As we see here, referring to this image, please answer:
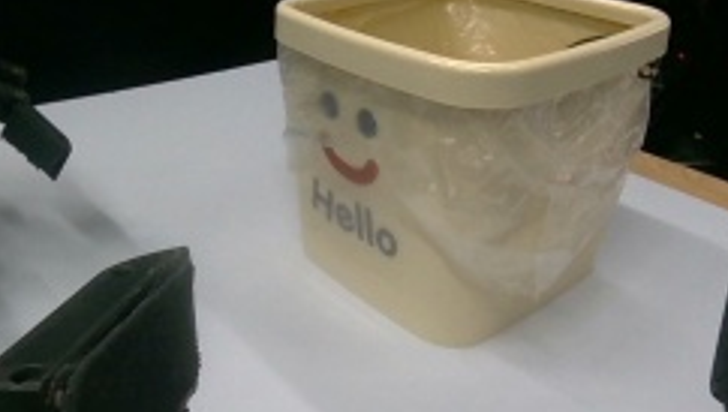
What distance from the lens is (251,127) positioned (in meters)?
0.585

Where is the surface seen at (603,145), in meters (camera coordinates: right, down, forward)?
(0.116, -0.029, 0.314)

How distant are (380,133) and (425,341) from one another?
0.111m

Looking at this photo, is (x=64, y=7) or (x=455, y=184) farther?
(x=64, y=7)

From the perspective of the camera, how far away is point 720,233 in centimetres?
43.8

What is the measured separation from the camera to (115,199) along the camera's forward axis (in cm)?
46.6

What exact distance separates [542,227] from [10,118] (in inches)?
11.37

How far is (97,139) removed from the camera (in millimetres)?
557

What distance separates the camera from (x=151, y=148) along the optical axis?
542mm

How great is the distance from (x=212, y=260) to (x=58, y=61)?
756 millimetres

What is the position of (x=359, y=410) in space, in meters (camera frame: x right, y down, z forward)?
(-0.002, 0.093, 0.291)

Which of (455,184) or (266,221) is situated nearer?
(455,184)

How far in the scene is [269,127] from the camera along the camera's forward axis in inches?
23.09

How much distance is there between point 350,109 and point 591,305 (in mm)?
176

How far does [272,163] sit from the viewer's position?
1.707 feet

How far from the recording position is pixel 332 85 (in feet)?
1.042

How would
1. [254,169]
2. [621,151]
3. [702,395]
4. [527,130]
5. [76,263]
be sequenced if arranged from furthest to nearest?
[254,169], [76,263], [621,151], [702,395], [527,130]

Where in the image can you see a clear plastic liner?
(533, 163)
